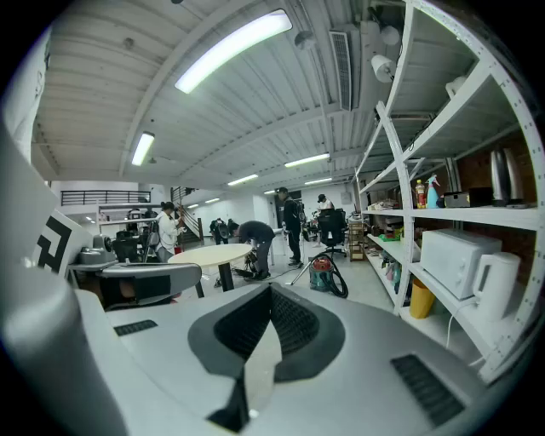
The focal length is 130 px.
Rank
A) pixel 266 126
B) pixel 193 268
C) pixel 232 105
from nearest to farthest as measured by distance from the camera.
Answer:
pixel 193 268 → pixel 232 105 → pixel 266 126

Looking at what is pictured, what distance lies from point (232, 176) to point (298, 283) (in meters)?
4.140

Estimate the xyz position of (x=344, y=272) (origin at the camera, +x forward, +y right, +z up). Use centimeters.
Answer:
(200.2, 127.5, -87.6)

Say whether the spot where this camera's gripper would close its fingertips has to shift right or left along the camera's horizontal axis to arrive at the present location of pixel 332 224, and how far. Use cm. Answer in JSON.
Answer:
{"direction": "right", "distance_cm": 132.2}

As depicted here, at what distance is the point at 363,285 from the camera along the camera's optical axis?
4.845ft

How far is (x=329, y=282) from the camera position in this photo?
145.6 centimetres

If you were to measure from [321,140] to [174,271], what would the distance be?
12.047 ft

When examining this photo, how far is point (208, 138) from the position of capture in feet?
7.356

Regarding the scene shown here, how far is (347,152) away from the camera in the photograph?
3219 millimetres

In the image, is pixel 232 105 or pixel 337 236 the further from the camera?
pixel 337 236

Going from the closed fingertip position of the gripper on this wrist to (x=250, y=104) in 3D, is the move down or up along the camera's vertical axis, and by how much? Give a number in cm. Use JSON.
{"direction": "up", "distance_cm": 190.8}

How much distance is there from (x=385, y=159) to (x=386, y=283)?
192.4 centimetres

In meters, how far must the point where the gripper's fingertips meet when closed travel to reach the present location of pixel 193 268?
0.083

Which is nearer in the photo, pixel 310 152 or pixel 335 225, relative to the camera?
pixel 335 225

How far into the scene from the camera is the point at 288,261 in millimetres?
3022

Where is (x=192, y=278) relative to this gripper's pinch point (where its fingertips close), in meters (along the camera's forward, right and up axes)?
(0.016, -0.079, -0.008)

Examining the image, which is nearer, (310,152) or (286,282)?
(286,282)

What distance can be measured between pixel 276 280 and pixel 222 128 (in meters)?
2.972

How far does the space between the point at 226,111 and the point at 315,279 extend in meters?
2.911

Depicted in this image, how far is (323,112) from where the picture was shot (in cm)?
160.7

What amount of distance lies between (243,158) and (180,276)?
3.870 m

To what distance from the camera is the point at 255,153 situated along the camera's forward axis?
3.252 metres

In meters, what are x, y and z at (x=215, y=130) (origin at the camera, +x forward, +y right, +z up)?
(2.074, -1.077, 1.768)

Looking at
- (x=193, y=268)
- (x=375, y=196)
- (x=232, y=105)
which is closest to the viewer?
(x=193, y=268)

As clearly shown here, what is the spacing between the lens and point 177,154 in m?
2.477

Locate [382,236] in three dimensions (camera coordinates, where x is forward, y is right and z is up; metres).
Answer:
(1.459, 1.542, -0.197)

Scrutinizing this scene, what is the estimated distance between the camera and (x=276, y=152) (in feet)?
10.826
